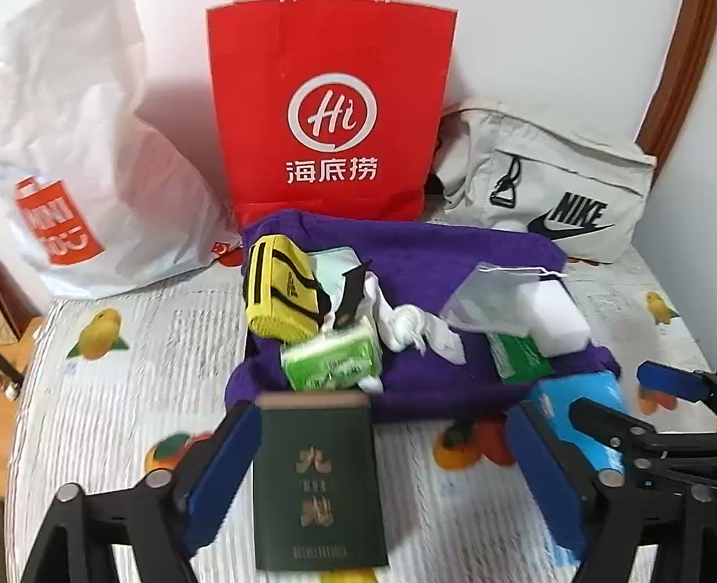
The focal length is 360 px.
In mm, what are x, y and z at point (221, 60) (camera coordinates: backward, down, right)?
(-253, -207, -126)

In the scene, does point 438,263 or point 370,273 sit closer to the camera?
point 370,273

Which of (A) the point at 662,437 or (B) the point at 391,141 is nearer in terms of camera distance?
(A) the point at 662,437

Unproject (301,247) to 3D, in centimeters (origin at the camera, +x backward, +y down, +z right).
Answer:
(-37.6, -4.7, -6.1)

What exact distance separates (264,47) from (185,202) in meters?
0.17

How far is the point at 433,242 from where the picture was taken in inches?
15.93

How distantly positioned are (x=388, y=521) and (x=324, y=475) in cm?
8.2

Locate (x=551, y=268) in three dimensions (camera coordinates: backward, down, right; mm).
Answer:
(-377, -29, 227)

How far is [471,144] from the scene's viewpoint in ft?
1.22

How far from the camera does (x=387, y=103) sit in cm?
31.4

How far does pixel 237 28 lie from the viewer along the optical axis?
233mm

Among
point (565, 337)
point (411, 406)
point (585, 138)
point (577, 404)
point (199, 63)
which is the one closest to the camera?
point (577, 404)

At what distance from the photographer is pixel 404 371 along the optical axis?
0.31m

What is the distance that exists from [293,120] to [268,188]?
0.08 meters

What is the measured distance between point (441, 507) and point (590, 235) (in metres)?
0.39

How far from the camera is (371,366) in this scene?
266mm

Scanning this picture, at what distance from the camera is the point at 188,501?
0.07 m

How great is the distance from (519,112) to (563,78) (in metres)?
0.20

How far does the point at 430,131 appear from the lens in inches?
13.58

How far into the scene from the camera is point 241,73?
0.874ft

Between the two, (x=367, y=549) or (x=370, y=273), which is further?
(x=370, y=273)

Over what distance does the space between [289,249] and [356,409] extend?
16.1 centimetres

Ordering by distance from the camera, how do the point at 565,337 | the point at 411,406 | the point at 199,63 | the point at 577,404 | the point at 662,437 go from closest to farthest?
the point at 662,437 → the point at 577,404 → the point at 411,406 → the point at 565,337 → the point at 199,63
